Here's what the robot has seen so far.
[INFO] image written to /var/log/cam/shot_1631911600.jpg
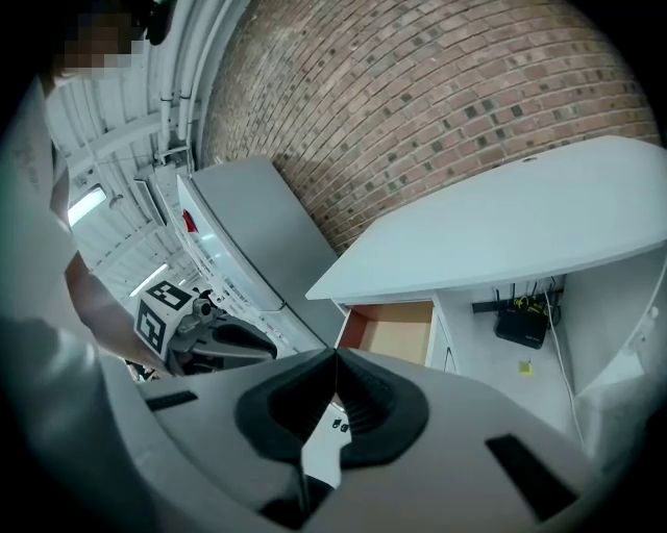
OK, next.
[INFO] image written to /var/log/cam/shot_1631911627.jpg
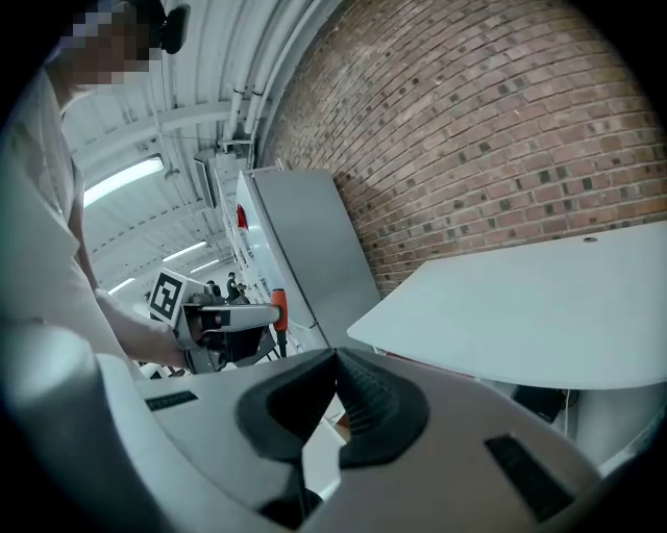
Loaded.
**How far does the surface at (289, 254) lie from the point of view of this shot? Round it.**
0.74 m.

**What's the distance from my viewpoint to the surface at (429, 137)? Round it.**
0.50 m.

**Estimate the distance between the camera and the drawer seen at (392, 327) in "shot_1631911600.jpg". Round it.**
0.49 m.

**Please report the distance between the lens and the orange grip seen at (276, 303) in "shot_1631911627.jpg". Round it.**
0.20 m.

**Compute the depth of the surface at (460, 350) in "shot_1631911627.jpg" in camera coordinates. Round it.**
0.22 m.

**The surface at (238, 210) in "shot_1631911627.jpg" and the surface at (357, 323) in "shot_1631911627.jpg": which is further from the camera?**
The surface at (238, 210) in "shot_1631911627.jpg".

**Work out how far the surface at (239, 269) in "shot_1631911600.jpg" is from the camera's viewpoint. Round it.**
0.70 m.

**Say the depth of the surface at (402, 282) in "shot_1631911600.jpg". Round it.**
0.25 m.

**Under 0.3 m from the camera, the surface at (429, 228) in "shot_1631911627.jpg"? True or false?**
False.

